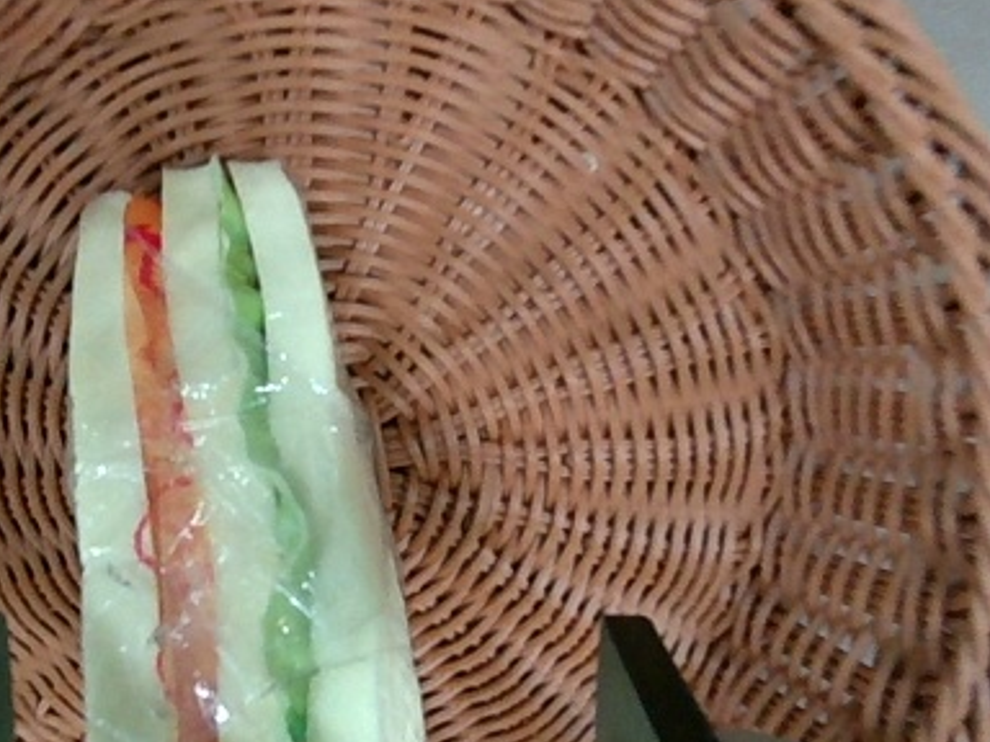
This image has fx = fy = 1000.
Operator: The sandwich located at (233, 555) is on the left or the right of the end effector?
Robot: left
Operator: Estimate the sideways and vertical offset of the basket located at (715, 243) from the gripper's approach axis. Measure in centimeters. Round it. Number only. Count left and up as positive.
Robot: (-9, 6)
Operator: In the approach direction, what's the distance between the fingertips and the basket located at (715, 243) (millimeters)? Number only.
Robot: 72
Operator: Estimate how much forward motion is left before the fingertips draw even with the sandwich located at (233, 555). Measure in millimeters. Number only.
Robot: 5
